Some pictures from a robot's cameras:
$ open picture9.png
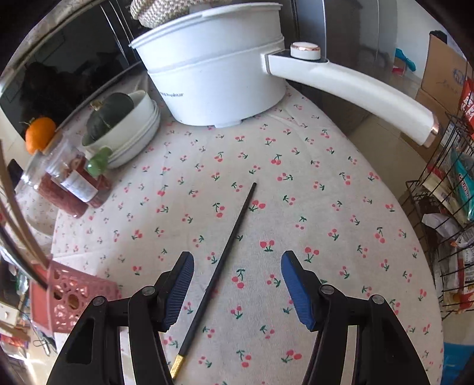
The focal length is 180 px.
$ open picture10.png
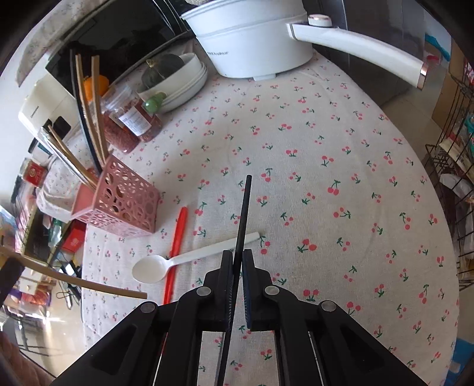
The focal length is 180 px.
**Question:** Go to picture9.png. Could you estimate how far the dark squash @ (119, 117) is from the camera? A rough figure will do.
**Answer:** 22 cm.

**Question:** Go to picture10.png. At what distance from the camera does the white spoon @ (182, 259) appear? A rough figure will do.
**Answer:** 19 cm.

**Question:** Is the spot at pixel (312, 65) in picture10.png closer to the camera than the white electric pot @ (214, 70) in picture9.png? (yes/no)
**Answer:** No.

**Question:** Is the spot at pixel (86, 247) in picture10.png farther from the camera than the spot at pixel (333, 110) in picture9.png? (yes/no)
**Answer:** No.

